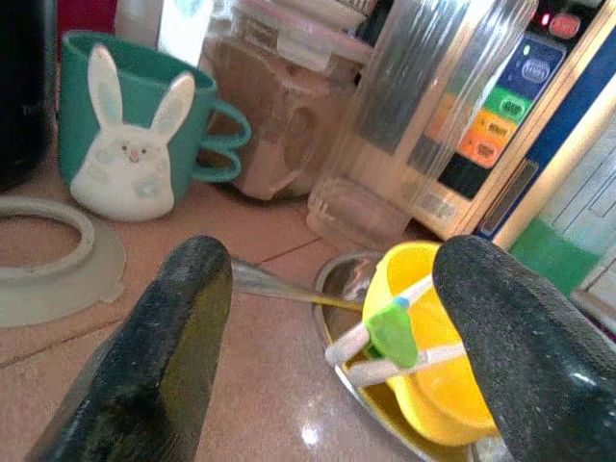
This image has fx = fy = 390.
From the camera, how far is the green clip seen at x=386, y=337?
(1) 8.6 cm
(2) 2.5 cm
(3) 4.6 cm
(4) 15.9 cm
(4) 15.9 cm
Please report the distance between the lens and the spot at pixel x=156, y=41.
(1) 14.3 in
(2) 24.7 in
(1) 14.3 in
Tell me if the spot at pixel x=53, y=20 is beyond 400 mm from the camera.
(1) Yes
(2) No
(2) No
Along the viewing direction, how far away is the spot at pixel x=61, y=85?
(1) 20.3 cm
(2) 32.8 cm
(1) 20.3 cm
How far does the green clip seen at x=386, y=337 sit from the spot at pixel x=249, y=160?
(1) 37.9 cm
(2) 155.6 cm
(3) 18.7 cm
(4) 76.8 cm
(3) 18.7 cm
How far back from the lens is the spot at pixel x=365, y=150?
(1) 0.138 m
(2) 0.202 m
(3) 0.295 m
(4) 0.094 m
(3) 0.295 m
